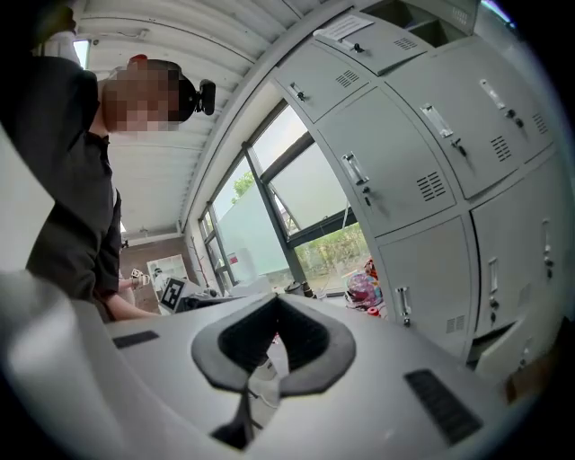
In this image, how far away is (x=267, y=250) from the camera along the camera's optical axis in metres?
1.87

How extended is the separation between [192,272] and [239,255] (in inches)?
132.99

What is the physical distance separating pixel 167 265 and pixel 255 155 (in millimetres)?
3830

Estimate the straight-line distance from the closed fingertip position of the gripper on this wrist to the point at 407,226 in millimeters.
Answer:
412

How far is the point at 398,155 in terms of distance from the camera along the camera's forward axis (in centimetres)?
28.4

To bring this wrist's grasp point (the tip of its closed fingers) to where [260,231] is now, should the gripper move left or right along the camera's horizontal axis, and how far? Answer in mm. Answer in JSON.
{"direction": "left", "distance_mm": 296}

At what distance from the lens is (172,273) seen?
3184 millimetres

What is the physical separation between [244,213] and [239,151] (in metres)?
0.98

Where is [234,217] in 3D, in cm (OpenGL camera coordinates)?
(-80.7, 19.0, -228.5)

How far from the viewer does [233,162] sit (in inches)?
81.22

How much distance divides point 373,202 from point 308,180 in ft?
3.55

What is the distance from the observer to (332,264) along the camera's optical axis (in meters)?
1.31

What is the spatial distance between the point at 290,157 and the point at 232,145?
39.15 inches

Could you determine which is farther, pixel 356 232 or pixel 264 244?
pixel 264 244

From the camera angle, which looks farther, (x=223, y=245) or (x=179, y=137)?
(x=223, y=245)

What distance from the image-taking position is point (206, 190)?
2.46 metres

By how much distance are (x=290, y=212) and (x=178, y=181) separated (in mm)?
2345

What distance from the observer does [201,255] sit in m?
3.19

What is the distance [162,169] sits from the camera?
1.74m

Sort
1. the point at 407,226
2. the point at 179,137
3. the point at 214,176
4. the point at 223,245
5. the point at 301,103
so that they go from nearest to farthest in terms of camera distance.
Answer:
the point at 407,226
the point at 301,103
the point at 179,137
the point at 214,176
the point at 223,245

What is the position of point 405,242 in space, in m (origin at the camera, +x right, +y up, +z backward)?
(0.354, -0.038, -0.308)

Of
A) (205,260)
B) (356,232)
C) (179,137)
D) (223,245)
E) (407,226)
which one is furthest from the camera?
(205,260)

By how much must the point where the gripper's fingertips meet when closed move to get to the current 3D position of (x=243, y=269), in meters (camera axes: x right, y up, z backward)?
(-0.364, -0.336, -1.152)

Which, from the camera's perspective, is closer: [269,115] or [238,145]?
[269,115]

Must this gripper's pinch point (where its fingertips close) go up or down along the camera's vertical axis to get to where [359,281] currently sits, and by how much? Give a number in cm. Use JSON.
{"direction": "down", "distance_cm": 33.1}

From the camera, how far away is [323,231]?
1.22 m

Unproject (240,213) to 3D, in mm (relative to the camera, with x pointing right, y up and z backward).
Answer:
(-674, 253, -2168)
